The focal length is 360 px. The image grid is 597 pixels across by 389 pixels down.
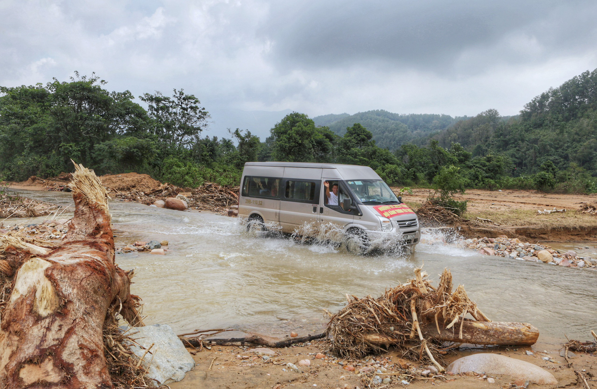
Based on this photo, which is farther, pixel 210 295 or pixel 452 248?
pixel 452 248

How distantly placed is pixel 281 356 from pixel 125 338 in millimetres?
1574

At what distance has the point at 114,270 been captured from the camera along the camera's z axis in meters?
3.40

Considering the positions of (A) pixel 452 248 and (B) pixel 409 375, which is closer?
(B) pixel 409 375

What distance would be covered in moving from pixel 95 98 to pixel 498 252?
30.1 meters

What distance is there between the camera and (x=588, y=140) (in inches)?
1438

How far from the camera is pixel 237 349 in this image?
4016mm

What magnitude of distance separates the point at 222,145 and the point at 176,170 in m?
10.6

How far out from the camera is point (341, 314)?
4.01 meters

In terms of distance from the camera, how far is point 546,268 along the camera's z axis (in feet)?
27.6

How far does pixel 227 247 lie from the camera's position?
391 inches

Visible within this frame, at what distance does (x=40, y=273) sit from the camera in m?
2.75

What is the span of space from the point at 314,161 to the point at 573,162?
82.0 feet

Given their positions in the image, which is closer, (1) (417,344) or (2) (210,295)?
(1) (417,344)

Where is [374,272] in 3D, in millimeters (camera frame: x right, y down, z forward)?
(1607, 1654, 7668)

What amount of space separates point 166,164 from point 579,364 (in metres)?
27.1

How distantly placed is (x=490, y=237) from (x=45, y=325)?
12177 mm

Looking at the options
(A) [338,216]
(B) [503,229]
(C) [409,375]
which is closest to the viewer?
(C) [409,375]

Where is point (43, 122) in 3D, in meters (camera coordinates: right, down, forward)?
(-20.58, -5.78, 29.25)

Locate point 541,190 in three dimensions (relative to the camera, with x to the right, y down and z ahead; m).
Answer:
(17.57, -0.32, 26.17)

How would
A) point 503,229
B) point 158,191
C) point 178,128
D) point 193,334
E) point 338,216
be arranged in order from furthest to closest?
point 178,128 > point 158,191 > point 503,229 > point 338,216 > point 193,334

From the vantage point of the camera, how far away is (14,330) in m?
2.52

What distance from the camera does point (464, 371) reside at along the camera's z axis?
342 cm
